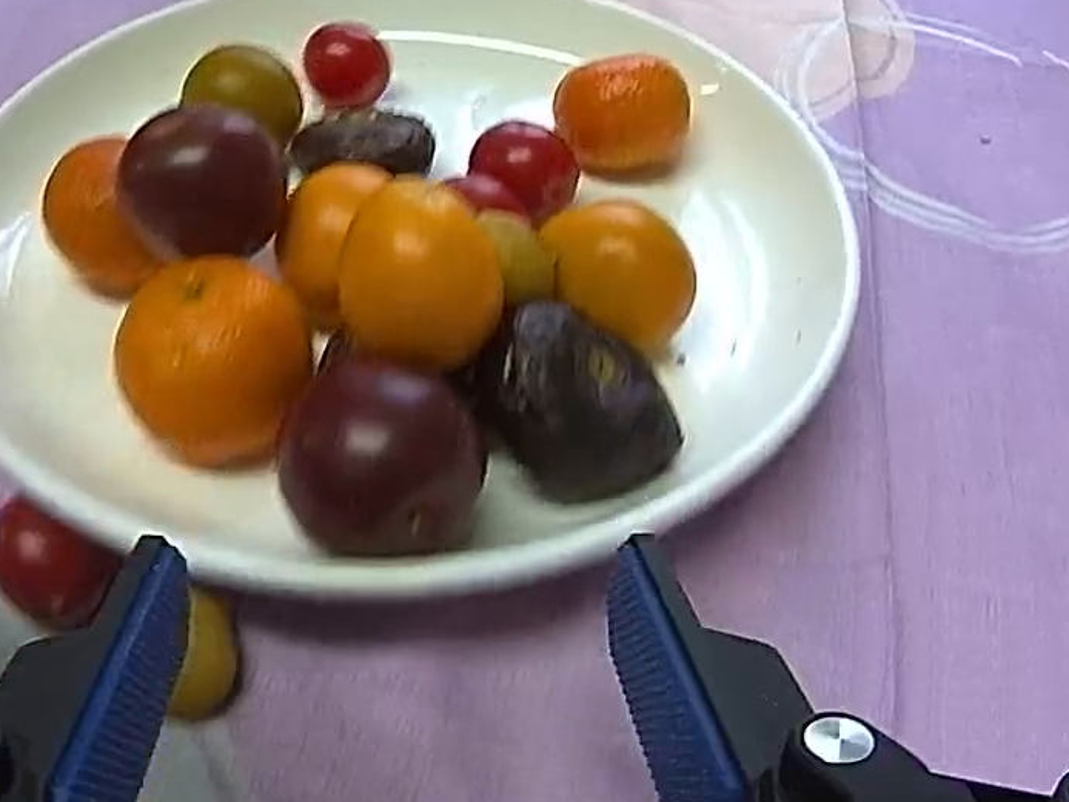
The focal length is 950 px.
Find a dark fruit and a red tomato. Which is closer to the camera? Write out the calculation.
Dark fruit: at (382, 459), depth ≈ 16.2 cm
Red tomato: at (529, 160), depth ≈ 25.6 cm
Depths: 16.2 < 25.6
Closer: dark fruit
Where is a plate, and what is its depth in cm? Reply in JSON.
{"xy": [14, 333], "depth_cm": 23.7}
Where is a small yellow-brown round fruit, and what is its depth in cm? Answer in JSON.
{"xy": [211, 667], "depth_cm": 16.9}
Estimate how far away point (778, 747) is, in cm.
7.8
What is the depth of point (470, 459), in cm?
16.8
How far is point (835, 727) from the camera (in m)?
0.08
